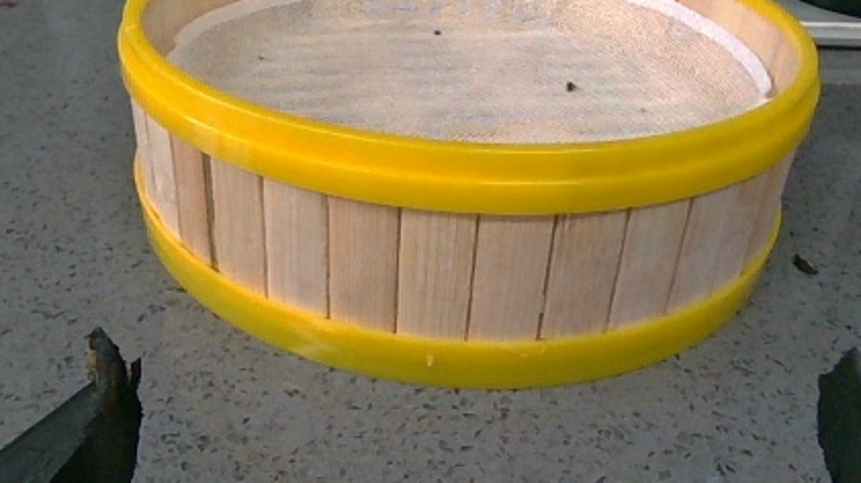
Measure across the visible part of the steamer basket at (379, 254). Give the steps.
Real size: about 17.7 cm
Edges: (138, 138), (786, 172)
Size in the image = sqrt((786 - 138)^2 + (172 - 138)^2) = 649 px
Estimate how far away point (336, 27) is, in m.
0.347
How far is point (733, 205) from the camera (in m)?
0.205
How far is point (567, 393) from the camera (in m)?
0.209
